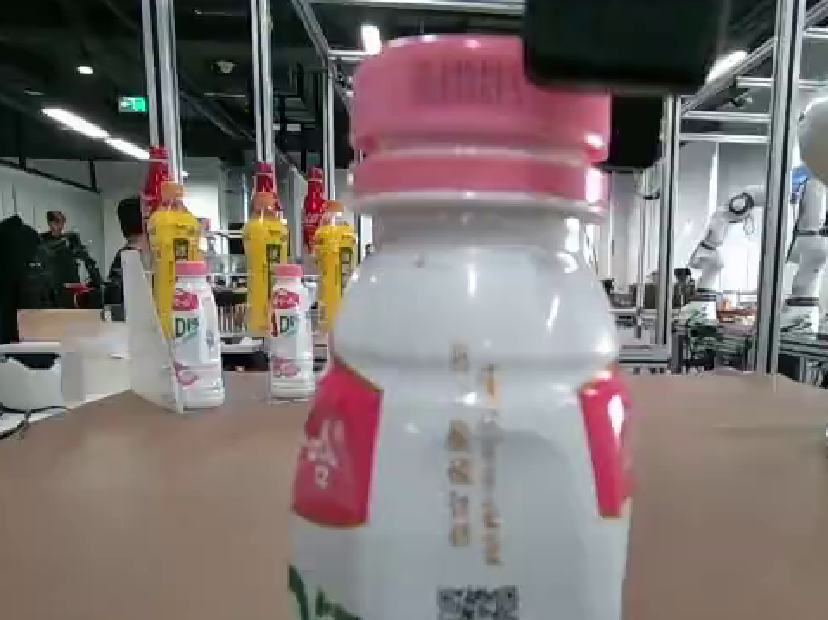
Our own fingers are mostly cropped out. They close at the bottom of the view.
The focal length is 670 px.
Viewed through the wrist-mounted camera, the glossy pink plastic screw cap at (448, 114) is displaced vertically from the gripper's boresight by 0.10 m up.
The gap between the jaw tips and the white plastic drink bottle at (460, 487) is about 0.07 m.
